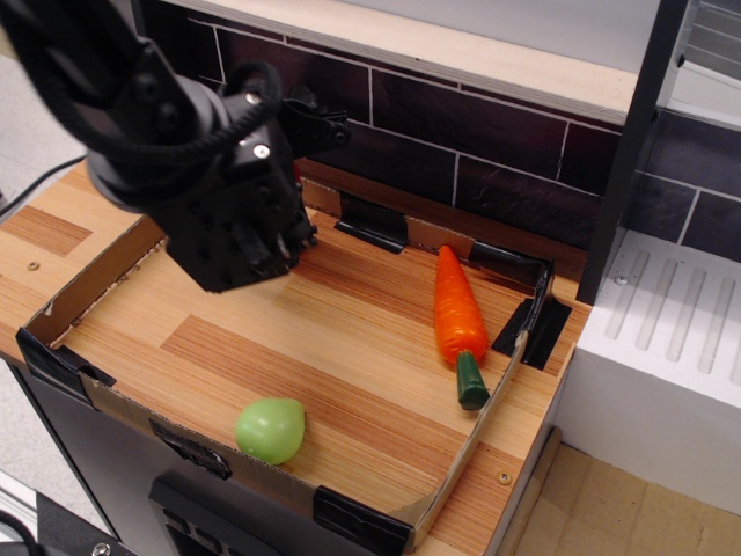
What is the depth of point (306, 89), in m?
0.41
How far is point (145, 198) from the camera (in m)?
0.22
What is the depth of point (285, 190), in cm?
24.5
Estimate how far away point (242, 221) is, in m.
0.26
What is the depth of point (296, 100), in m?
0.40
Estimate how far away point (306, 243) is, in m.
0.34
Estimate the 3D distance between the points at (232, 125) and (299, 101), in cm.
17.3
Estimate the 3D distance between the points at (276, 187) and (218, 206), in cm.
2.1
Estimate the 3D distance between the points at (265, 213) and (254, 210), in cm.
0.5
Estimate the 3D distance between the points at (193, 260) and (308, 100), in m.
0.16
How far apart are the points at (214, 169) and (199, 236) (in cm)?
3.8
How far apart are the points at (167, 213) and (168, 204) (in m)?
0.02
